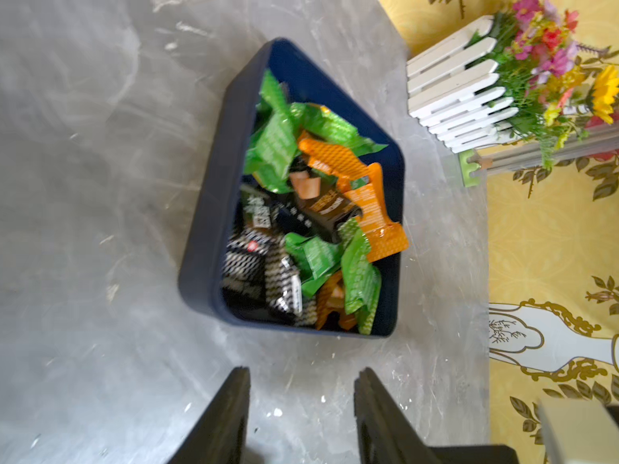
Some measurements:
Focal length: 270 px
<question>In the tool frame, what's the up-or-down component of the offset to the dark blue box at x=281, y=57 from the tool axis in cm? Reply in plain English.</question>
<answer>The dark blue box is 10.8 centimetres up.</answer>
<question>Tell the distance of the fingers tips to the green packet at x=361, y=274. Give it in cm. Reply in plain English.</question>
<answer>roughly 15.4 centimetres</answer>
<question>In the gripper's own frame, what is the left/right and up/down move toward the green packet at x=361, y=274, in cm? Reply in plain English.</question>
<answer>It's 5.6 centimetres right and 5.1 centimetres down in the gripper's frame.</answer>
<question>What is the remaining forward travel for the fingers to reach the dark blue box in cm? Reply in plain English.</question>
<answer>17.5 centimetres or so.</answer>
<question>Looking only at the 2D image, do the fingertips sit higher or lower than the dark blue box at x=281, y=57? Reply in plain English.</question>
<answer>In the 2D image, the fingertips appear lower than the dark blue box at x=281, y=57.</answer>
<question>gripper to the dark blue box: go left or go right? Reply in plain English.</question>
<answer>Hmm, left.</answer>
